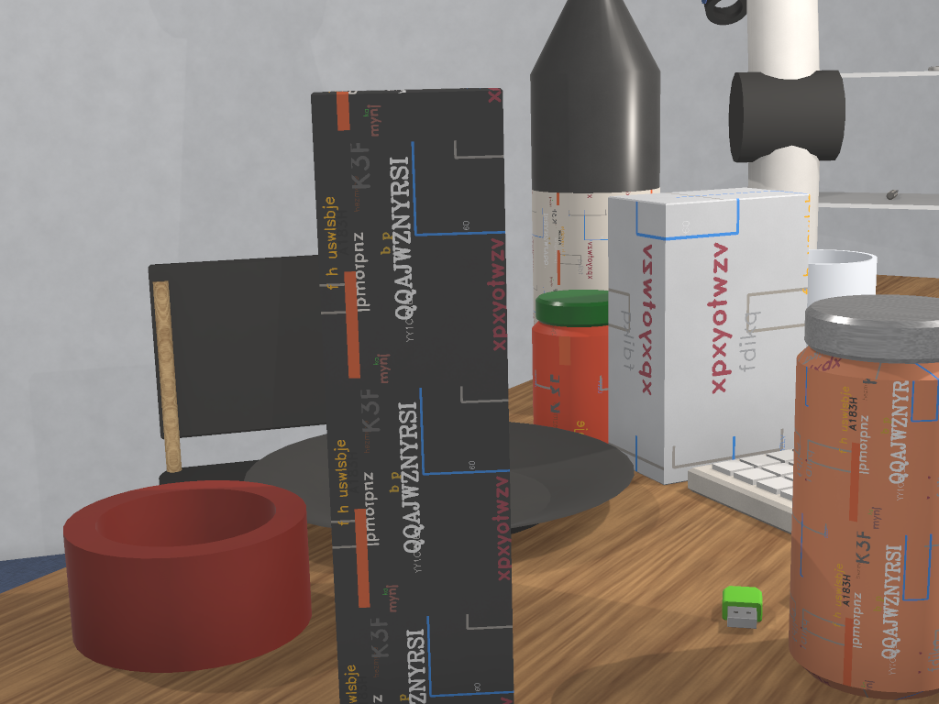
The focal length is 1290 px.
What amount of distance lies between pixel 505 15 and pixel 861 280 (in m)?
2.66

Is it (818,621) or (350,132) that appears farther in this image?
(818,621)

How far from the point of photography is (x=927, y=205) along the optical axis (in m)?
2.27

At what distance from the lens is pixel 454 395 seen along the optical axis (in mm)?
429

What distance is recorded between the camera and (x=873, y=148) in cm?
375.2

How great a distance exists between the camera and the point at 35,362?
3220 millimetres

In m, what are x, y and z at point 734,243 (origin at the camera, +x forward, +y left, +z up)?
(0.727, -0.149, 0.061)

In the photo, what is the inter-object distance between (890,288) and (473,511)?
107.4 cm

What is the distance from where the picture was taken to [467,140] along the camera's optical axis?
1.353 feet

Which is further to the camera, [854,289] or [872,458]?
[854,289]

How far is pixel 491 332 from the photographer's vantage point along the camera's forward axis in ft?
1.40

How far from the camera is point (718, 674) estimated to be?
501mm

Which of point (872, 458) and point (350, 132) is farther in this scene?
point (872, 458)

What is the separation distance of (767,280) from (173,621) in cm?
39.8

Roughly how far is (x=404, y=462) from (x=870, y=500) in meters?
0.17

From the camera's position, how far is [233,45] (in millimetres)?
3207

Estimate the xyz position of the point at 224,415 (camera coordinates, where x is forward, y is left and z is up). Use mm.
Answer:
(2440, 464, -120)
